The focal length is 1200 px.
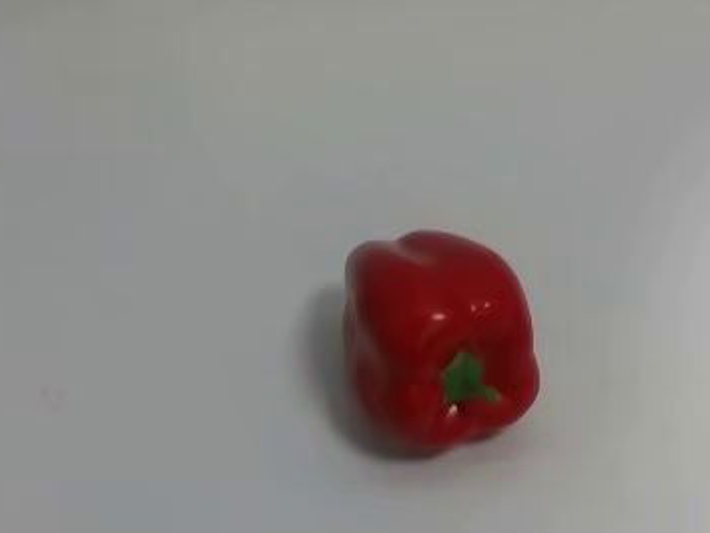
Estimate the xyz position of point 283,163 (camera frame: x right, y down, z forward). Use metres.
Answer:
(-0.035, -0.051, 0.597)

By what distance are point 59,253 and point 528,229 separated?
0.216 m

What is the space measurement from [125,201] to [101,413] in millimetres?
127

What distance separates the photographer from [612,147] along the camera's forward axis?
0.605 m

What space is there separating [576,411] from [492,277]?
0.254 feet

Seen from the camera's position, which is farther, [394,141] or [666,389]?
[394,141]

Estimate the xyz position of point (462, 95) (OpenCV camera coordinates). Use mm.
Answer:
(56, -89, 635)

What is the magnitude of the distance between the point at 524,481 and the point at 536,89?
0.248 m

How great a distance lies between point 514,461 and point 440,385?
52 millimetres

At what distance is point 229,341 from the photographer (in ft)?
1.695

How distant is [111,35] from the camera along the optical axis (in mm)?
674

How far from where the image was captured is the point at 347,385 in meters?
0.498

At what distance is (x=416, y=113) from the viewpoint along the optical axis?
0.624m

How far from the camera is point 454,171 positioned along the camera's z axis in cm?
59.3

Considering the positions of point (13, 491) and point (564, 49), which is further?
point (564, 49)

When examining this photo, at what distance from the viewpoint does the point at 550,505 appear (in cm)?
45.8

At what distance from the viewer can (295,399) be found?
0.494 m

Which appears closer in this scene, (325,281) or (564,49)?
(325,281)

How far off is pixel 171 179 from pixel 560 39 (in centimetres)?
23.1

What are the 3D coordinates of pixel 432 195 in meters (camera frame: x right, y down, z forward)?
(0.037, -0.034, 0.581)

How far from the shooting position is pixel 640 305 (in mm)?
530
